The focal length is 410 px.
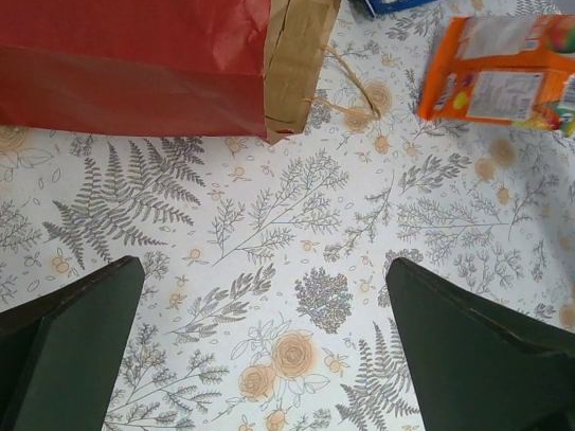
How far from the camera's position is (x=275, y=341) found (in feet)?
1.218

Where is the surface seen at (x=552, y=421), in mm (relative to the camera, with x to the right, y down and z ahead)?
(42, 32, 66)

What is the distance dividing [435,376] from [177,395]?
0.921ft

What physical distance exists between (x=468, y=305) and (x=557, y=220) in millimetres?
525

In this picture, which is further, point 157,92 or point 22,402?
point 157,92

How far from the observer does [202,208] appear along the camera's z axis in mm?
370

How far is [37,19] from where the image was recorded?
7.17 inches

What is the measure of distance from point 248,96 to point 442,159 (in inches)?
13.74

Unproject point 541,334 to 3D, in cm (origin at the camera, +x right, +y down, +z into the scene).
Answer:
(4.9, 2.3, 8.0)

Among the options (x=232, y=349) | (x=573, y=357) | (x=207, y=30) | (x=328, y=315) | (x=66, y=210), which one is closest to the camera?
(x=573, y=357)

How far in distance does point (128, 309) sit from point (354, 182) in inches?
12.93

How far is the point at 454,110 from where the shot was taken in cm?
45.5

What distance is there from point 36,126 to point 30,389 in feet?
0.969

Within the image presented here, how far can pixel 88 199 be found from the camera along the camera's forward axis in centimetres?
33.7

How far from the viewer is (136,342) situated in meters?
0.330

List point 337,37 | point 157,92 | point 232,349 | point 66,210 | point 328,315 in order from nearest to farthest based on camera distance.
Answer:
point 157,92 → point 66,210 → point 232,349 → point 328,315 → point 337,37

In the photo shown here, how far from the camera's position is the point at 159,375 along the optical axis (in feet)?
1.088

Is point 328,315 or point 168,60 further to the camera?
point 328,315

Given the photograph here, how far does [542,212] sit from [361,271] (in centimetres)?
27.4

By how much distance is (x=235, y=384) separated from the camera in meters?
0.352

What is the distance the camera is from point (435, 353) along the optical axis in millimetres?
108

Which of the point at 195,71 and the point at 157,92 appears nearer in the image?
the point at 195,71

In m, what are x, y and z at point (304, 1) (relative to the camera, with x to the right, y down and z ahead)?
(0.017, -0.216, 0.413)
